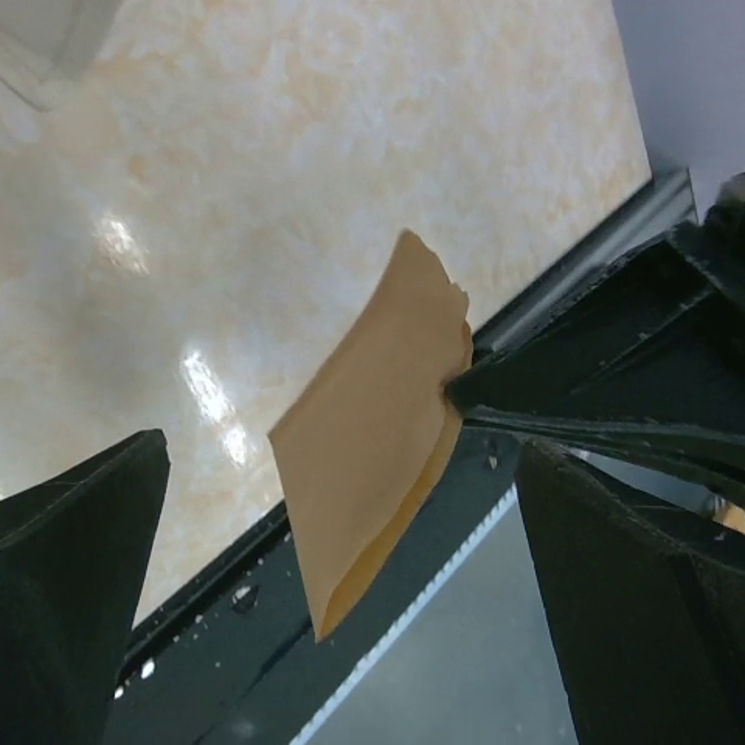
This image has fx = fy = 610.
(1) How much further along its pointing direction must the tool tip go to reach the level of the brown paper coffee filter @ (365, 441)?
Solution: 29 mm
(2) Tell me the sideways offset of the brown paper coffee filter @ (365, 441) relative to the end effector.
Solution: right by 9 mm
